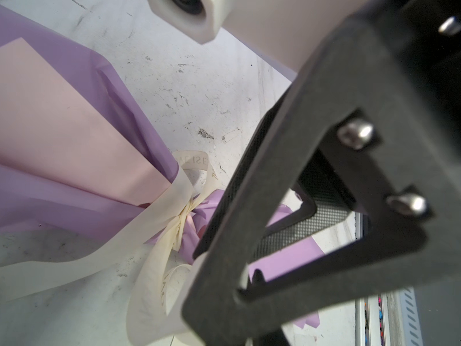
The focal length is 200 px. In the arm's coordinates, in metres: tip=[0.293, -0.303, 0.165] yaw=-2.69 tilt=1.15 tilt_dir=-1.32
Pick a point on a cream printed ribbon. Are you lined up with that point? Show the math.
Cream printed ribbon: at (158, 215)
Spot straight below the gripper: (249, 283)
Offset right in the image ≈ -0.050 m
Offset up in the image ≈ 0.058 m
Image right, in the arm's axes = (cos(yaw), sin(yaw)) = (cos(-2.69), sin(-2.69)) = (-0.900, -0.436)
Image up, in the arm's axes = (-sin(yaw), cos(yaw)) = (0.436, -0.900)
Move = offset right * image right + offset up * image up = -0.050 * (-0.900, -0.436) + 0.058 * (0.436, -0.900) = (0.070, -0.030) m
Target = tip + move = (0.293, -0.303) + (0.070, -0.030) = (0.363, -0.333) m
Distance to move = sqrt(0.070^2 + (-0.030)^2) = 0.076 m
Lined up (within 0.02 m)? 0.076 >= 0.02, so no
